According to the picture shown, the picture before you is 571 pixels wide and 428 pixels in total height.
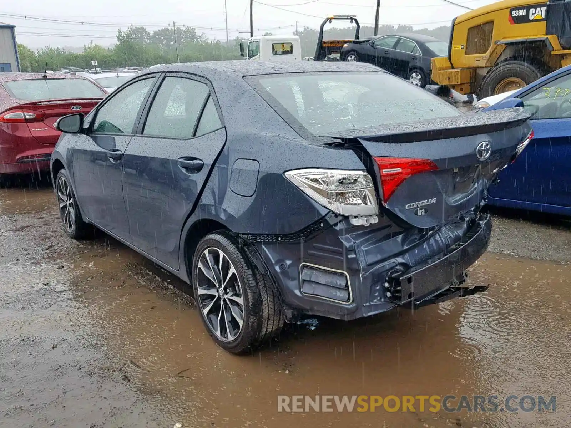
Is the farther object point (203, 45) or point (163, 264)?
point (203, 45)

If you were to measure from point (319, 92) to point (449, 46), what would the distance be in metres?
9.18

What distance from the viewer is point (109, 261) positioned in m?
4.66

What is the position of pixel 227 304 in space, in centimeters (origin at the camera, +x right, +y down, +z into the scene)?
(-34, 53, 305)

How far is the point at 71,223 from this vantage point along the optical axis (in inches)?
205

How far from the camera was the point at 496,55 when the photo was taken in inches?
393

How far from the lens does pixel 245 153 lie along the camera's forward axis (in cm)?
280

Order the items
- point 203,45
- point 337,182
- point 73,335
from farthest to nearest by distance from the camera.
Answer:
1. point 203,45
2. point 73,335
3. point 337,182

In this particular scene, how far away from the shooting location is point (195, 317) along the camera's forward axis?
11.7 feet

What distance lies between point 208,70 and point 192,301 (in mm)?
1640

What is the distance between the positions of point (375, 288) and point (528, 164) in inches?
123

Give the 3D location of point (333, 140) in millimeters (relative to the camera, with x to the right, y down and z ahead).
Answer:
(236, -359, 2555)

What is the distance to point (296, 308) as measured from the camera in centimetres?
278

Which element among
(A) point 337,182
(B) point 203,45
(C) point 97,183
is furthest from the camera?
(B) point 203,45

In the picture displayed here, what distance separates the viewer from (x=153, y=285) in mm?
4121

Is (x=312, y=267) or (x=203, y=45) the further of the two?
(x=203, y=45)

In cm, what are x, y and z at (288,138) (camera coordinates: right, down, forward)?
(2, -38, 266)

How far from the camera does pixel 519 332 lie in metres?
3.23

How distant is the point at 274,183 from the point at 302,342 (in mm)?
1117

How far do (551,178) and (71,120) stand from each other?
4.25 meters

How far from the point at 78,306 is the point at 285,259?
1.94 metres

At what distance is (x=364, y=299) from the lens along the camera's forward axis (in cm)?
248

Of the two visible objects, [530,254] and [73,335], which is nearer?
[73,335]
